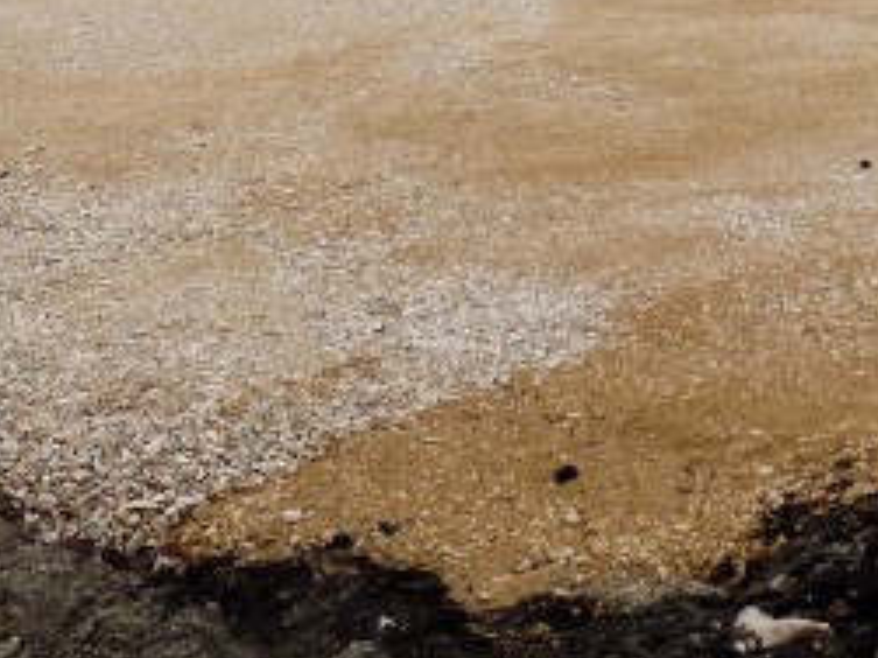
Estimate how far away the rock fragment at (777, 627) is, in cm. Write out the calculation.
Opposite edges: (736, 616), (831, 636)
True size ≈ 31.0 cm
Size in pixels = √((831 - 736)² + (636 - 616)²) = 97 px
Focal length ≈ 1870 px
Depth = focal length × true size / size in pixels = 1870 × 31.0 / 97 = 597.6 cm
